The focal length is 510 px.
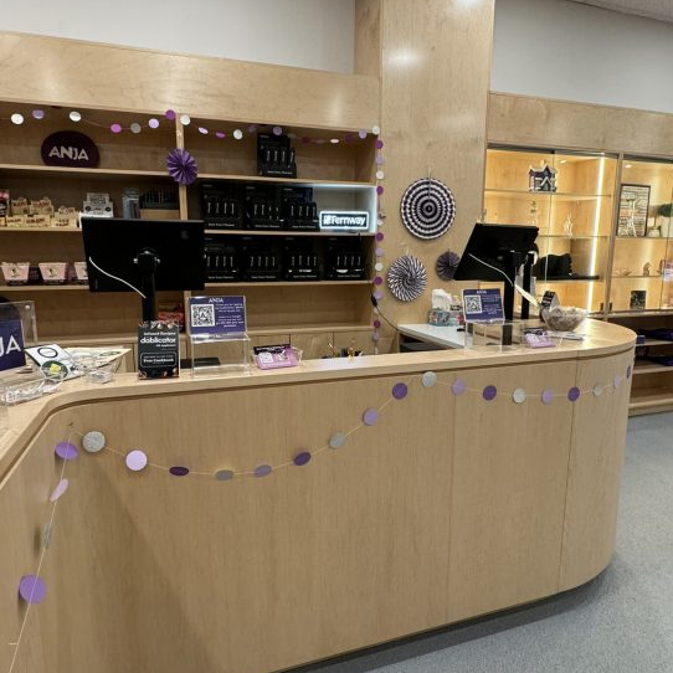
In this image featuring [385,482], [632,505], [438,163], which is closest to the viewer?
[385,482]

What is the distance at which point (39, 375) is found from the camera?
137 centimetres

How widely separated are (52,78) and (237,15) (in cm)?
130

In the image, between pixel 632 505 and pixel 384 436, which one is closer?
pixel 384 436

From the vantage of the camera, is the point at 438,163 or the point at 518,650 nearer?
the point at 518,650

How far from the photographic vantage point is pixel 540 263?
13.1 feet

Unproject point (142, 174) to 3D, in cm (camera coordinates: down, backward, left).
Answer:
(-93, -289, 112)

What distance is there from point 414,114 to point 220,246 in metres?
1.54

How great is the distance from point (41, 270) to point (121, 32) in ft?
5.06

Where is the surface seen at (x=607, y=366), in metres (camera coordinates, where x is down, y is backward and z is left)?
(0.11, -1.89, -1.01)

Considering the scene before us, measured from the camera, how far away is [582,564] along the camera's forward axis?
199 centimetres

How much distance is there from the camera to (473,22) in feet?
11.1

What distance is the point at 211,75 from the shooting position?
289 centimetres

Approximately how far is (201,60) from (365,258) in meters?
1.56

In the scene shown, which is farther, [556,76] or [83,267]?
[556,76]

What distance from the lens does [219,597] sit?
58.1 inches

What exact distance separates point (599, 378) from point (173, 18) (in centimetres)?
321

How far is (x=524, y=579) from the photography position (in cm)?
188

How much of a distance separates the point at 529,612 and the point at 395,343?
1.92 metres

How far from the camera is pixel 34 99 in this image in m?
2.60

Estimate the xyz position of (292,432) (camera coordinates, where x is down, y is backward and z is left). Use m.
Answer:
(0.28, -1.47, 0.13)

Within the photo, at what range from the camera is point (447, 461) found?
1678 millimetres

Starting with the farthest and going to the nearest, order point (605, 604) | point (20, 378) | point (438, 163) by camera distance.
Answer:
point (438, 163) → point (605, 604) → point (20, 378)
